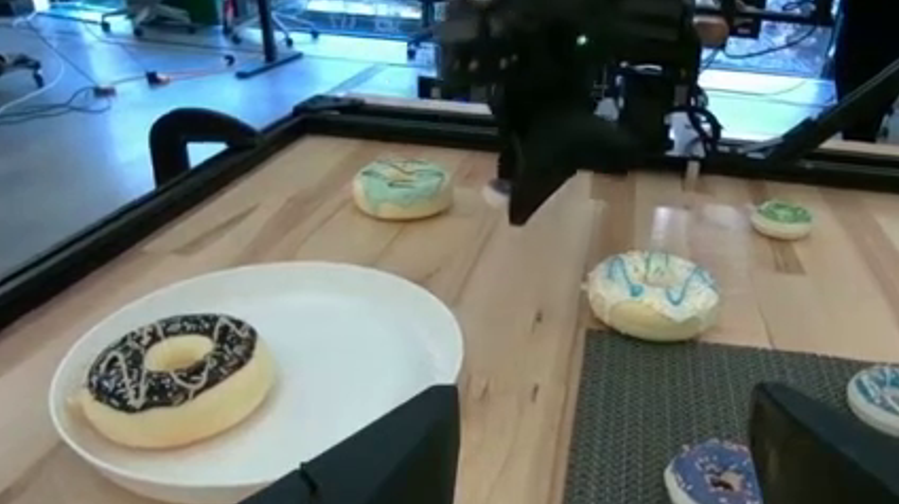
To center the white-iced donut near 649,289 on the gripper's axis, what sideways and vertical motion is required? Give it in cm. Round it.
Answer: Aligning the claw with the white-iced donut near 649,289 in the gripper's own frame takes 5 centimetres to the right and 8 centimetres down.
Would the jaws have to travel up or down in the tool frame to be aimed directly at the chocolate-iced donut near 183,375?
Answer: Go down.
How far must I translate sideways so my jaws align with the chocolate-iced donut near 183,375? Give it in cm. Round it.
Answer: Something like 18 centimetres to the left.
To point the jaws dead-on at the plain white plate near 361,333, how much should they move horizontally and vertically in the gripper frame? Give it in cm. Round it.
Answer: Move 12 centimetres to the left and 9 centimetres down.
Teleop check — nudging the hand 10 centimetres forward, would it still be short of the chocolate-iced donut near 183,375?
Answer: Yes
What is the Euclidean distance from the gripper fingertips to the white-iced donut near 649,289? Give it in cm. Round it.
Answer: It measures 31 centimetres.
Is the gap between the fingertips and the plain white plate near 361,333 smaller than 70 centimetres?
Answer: Yes
